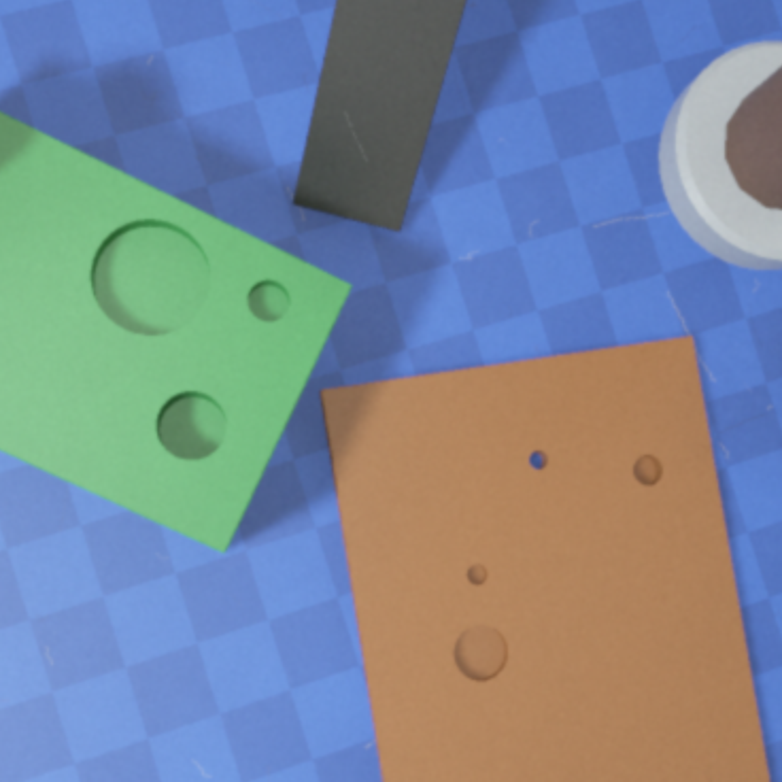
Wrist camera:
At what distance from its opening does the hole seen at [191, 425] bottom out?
0.7 inches
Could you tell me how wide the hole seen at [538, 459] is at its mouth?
0.3 inches
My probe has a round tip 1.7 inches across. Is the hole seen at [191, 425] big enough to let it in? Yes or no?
no
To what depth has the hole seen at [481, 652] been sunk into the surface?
0.2 inches
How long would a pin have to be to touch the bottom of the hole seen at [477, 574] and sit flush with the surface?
0.2 inches
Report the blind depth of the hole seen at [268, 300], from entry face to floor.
0.3 inches
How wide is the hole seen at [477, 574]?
0.3 inches
